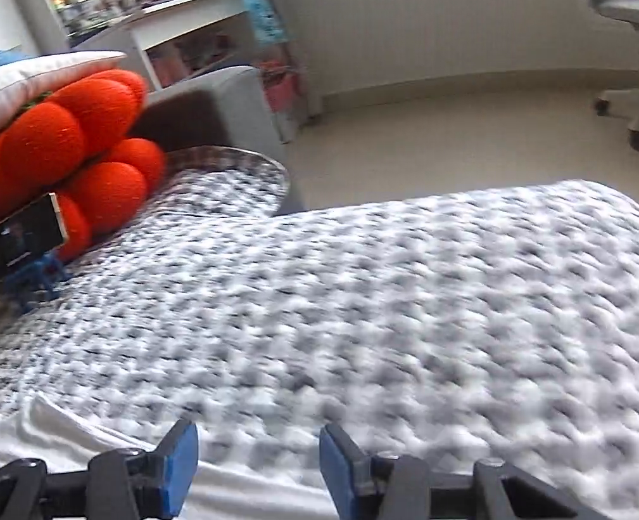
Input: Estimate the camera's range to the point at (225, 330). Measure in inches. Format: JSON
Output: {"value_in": 14.9}
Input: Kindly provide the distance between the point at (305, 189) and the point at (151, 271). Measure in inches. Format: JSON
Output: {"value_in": 46.9}
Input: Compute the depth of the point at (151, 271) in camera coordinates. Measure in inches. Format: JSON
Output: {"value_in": 19.1}
